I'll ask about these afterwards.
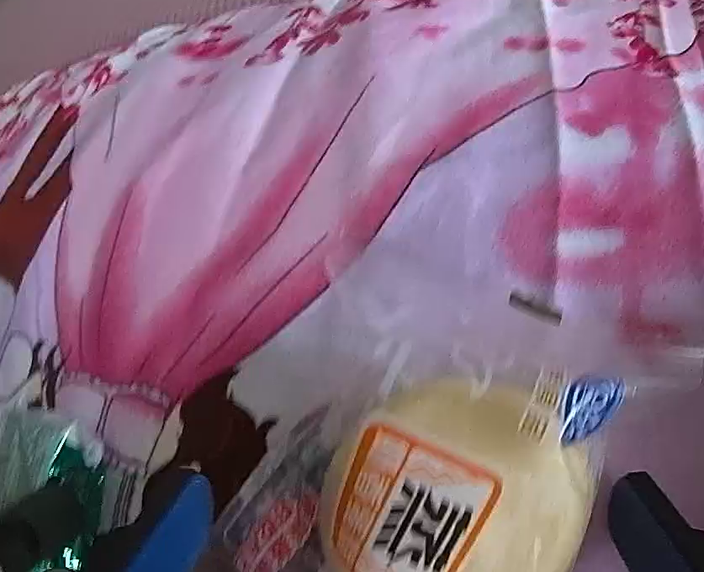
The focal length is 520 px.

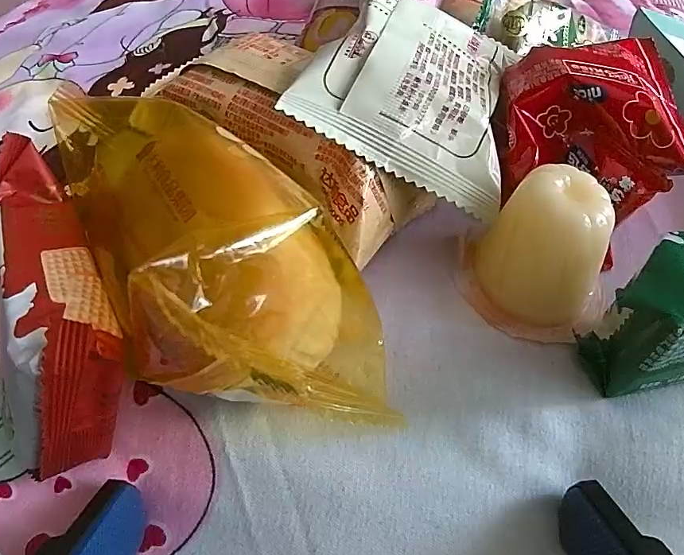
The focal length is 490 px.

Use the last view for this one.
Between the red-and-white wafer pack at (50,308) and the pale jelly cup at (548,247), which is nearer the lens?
The red-and-white wafer pack.

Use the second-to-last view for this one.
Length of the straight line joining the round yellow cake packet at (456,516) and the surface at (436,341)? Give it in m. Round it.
~0.06m.

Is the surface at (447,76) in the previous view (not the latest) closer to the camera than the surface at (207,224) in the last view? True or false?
False.

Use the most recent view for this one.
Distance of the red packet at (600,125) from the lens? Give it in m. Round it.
~0.13m.

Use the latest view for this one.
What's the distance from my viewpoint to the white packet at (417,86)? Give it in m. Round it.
~0.12m.

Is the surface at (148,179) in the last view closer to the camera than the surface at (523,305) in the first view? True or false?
True.

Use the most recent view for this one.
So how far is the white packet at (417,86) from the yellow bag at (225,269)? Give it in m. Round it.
~0.08m.

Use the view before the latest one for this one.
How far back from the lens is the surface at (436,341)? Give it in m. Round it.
~0.14m.

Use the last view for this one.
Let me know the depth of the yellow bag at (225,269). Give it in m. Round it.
~0.09m.

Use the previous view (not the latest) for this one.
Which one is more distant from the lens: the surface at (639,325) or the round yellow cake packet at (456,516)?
The surface at (639,325).

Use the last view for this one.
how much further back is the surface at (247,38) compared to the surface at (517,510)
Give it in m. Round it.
~0.05m.

